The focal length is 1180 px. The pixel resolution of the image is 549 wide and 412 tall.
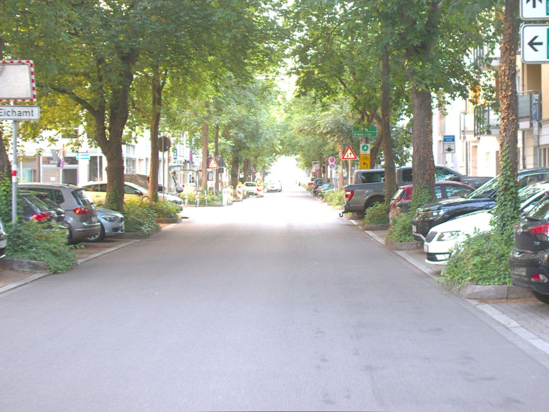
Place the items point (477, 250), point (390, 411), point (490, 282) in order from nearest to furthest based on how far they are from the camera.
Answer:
point (390, 411)
point (490, 282)
point (477, 250)

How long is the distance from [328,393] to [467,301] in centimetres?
745

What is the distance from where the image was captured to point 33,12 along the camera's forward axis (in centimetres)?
2544

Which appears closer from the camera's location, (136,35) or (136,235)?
(136,35)

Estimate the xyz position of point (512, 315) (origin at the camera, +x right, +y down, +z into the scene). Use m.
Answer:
(2.81, 1.28, 13.88)

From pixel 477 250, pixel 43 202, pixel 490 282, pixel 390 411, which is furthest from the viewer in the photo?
pixel 43 202

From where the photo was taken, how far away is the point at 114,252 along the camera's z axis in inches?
1049

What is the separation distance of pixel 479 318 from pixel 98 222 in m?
16.6

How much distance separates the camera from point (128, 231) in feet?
104

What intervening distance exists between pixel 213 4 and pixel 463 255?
1325 cm

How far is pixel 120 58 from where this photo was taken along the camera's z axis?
2876 cm

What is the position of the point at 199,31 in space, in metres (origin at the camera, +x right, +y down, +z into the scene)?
(-1.92, -4.42, 29.97)

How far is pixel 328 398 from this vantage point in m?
8.48

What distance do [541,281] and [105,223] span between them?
1788cm

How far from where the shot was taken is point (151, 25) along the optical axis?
3192 centimetres

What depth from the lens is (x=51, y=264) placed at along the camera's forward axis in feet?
67.3

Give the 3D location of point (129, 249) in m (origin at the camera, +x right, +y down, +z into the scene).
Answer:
(-3.51, 1.04, 28.47)

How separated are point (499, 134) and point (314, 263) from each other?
2805 centimetres

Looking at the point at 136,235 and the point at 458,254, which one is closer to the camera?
the point at 458,254

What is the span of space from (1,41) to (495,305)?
11509 millimetres

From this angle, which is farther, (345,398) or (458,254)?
(458,254)

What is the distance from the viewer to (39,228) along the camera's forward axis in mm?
22036

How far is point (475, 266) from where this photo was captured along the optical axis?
15847 millimetres
